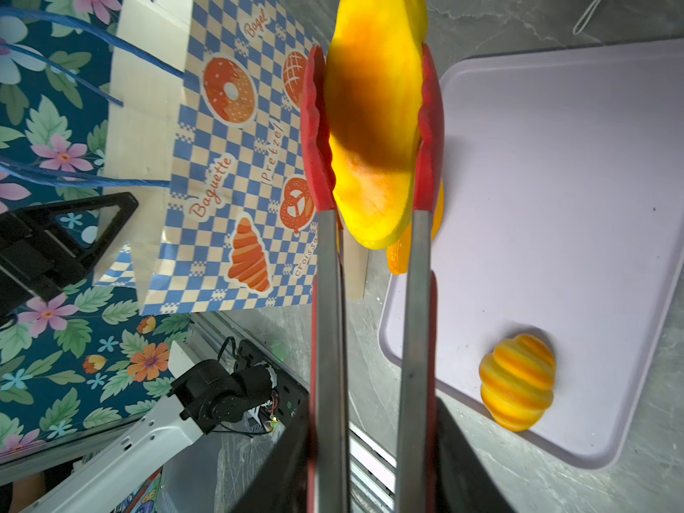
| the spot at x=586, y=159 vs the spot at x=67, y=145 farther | the spot at x=67, y=145 |
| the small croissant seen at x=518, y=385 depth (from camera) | 26.0 centimetres |
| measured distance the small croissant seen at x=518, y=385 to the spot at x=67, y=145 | 73.5 centimetres |
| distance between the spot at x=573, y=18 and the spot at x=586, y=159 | 14.9 centimetres |
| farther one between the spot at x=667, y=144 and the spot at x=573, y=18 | the spot at x=573, y=18 |
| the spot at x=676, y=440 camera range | 22.3 centimetres |
